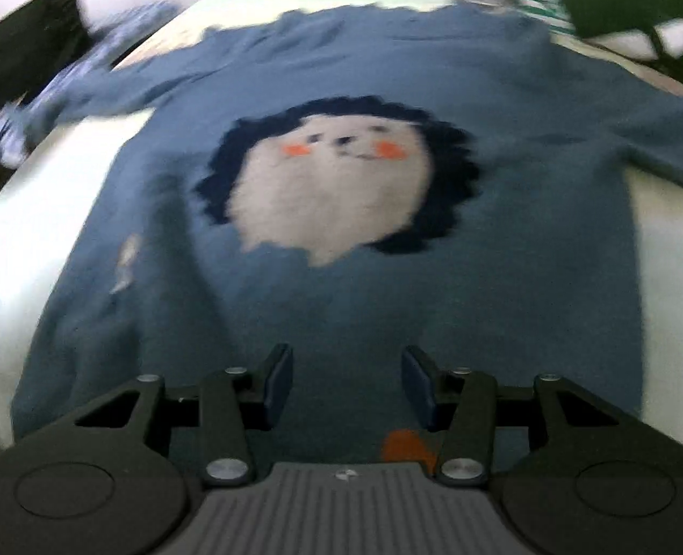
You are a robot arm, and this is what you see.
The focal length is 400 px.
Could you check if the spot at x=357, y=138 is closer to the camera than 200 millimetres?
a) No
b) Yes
a
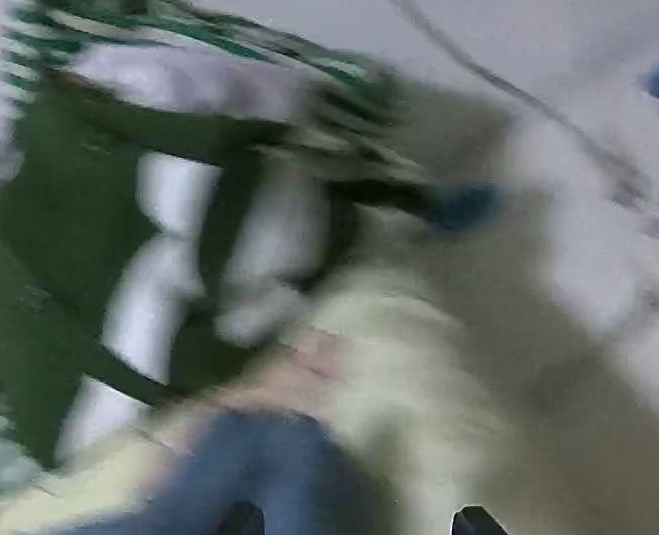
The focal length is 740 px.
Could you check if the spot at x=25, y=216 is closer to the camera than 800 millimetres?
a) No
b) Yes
b
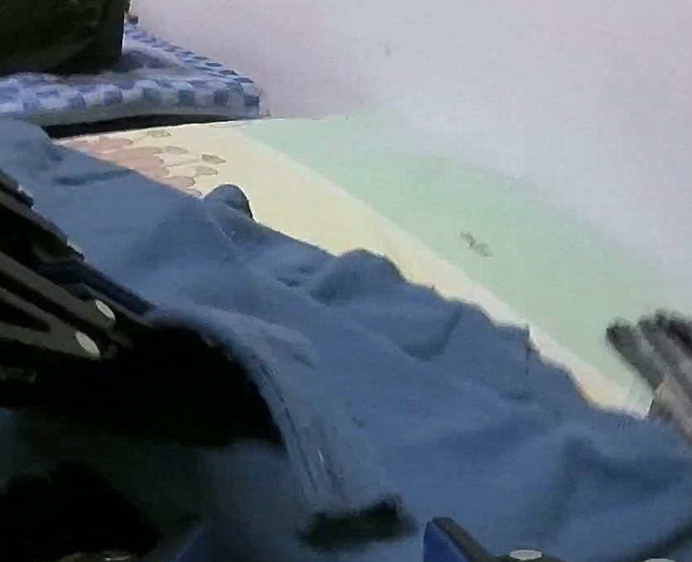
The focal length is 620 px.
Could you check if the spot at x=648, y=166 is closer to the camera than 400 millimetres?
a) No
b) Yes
a
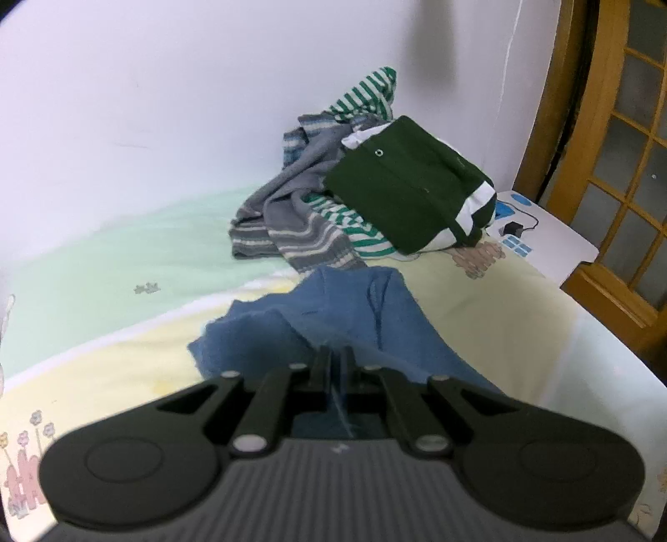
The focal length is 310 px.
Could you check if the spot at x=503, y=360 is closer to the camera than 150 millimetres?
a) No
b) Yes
a
